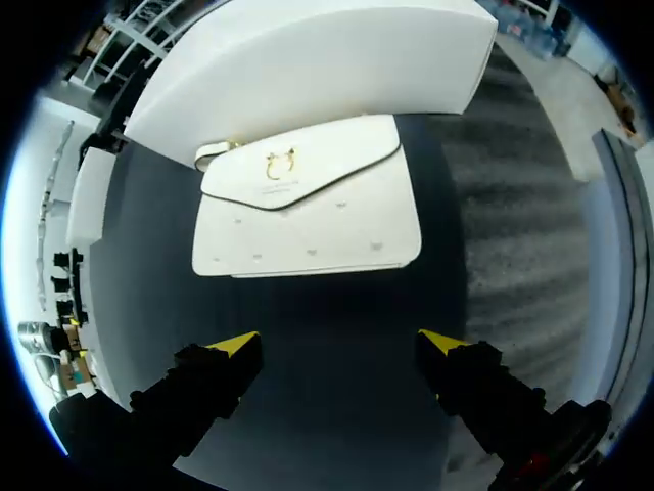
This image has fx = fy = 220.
What is the depth value of the white bag at (x=307, y=220)? (in metres) -> In camera coordinates, the white bag at (x=307, y=220) has a depth of 0.155 m.
What is the depth value of pixel (x=450, y=248)? (in metres) -> In camera coordinates, pixel (x=450, y=248) has a depth of 0.186 m.
What is the depth value of pixel (x=479, y=244)? (in metres) -> In camera coordinates, pixel (x=479, y=244) has a depth of 0.179 m.
